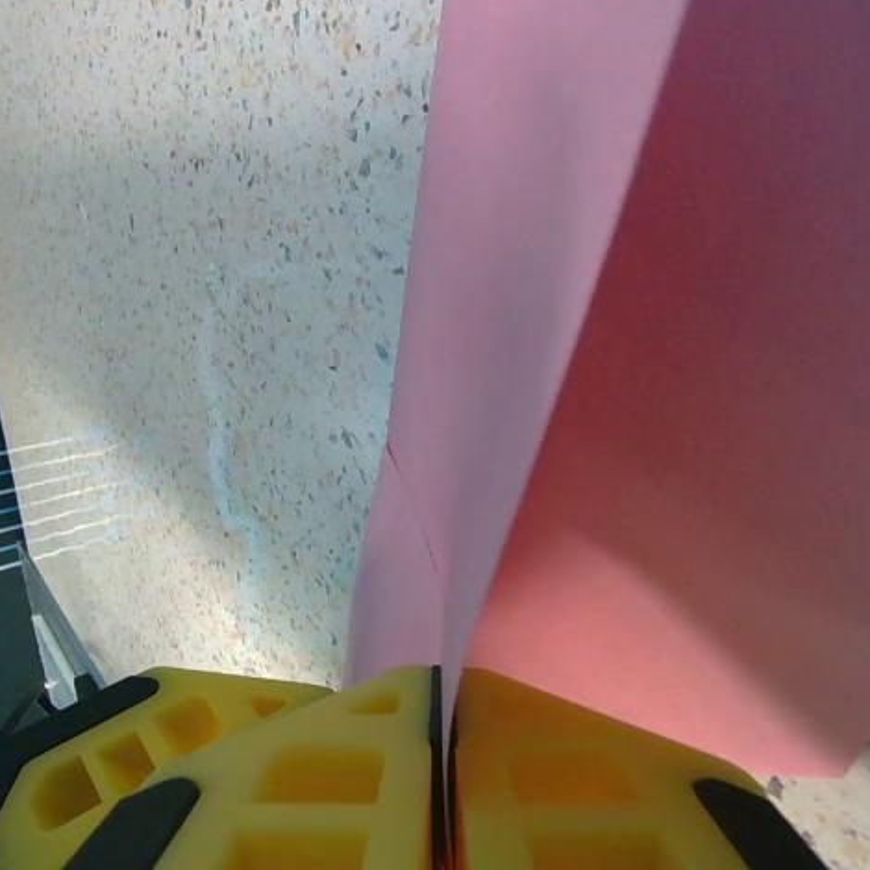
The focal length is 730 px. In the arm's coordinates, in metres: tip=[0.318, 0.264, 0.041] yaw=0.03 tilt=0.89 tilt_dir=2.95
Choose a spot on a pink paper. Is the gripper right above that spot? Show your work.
Pink paper: at (776, 476)
Spot straight below the gripper: (588, 623)
Gap right in the picture ≈ 0.024 m
Gap up in the picture ≈ 0.030 m
Picture right, in the arm's axes = (cos(yaw), sin(yaw)) = (cos(0.03), sin(0.03)) = (1.000, 0.030)
Picture up, in the arm's axes = (-sin(yaw), cos(yaw)) = (-0.030, 1.000)
Move = gap right · picture right + gap up · picture up = 0.024 · (1.000, 0.030) + 0.030 · (-0.030, 1.000) = (0.023, 0.031) m
New position = tip + move = (0.318, 0.264) + (0.023, 0.031) = (0.341, 0.295) m
Length of the move = √(0.023² + 0.031²) = 0.039 m
Lined up (within 0.02 m)? 0.039 ≥ 0.02, so no
